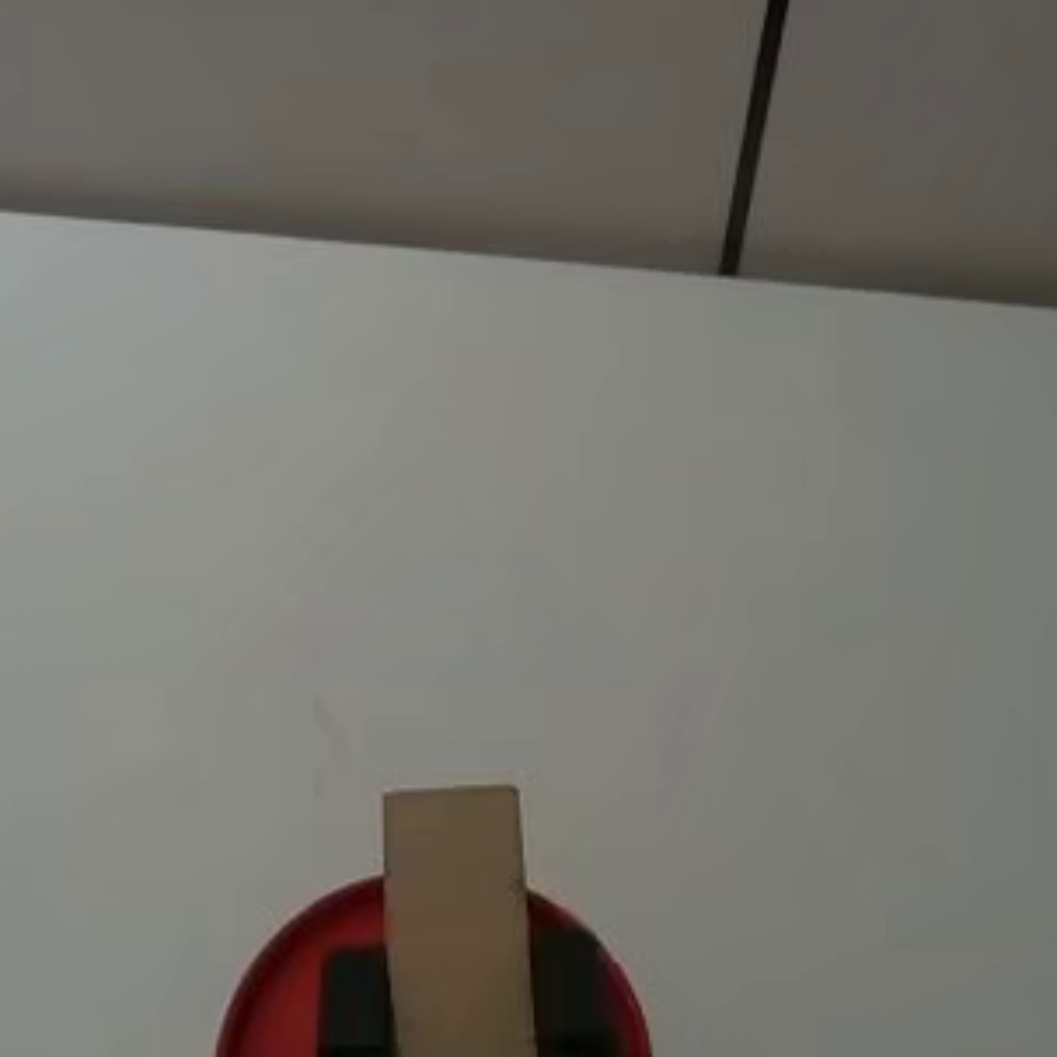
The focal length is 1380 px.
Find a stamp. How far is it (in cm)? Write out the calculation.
Pixel: (458, 975)
Edge pixels: (391, 988), (530, 979)
Size in pixels = √((530 - 391)² + (988 - 979)²) = 139 px
Actual size ≈ 1.7 cm
Depth = focal length · actual size / size in pixels = 1380 · 1.7 / 139 = 16.9 cm
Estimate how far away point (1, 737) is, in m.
0.254
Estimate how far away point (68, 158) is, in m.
0.362
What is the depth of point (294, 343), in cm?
31.2
